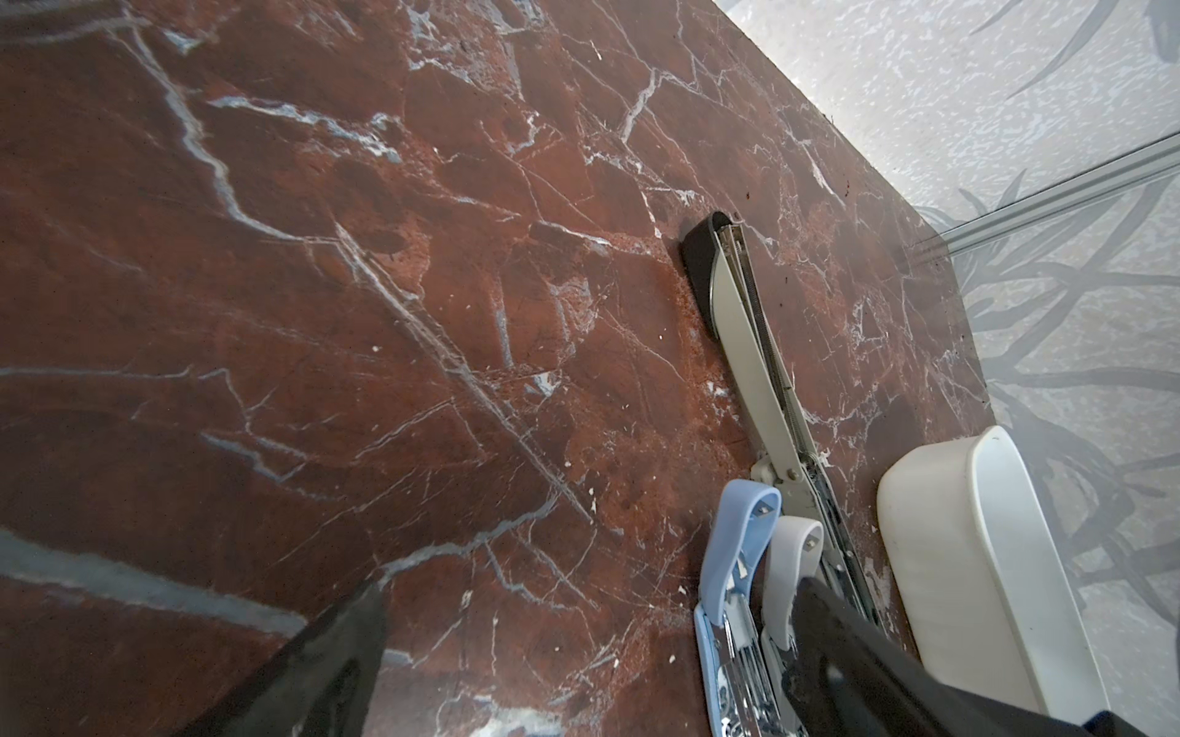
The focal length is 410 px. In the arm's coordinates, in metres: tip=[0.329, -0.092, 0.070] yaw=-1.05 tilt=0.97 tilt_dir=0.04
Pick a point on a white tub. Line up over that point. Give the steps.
White tub: pixel (965, 530)
Going straight down, the gripper lands at: (482, 581)
Error right in the image ~ 0.292 m
Error up in the image ~ 0.014 m
Image right, in the arm's axes = (cos(yaw), sin(yaw)) = (cos(-1.05), sin(-1.05)) = (0.498, -0.867)
Image up, in the arm's axes = (-sin(yaw), cos(yaw)) = (0.867, 0.498)
Move = error right * image right + error up * image up = 0.292 * (0.498, -0.867) + 0.014 * (0.867, 0.498) = (0.158, -0.246) m
New position = tip + move = (0.329, -0.092) + (0.158, -0.246) = (0.487, -0.338) m
Length of the move = sqrt(0.158**2 + (-0.246)**2) = 0.292 m
Lined up before the move (within 0.02 m)? 0.292 >= 0.02, so no
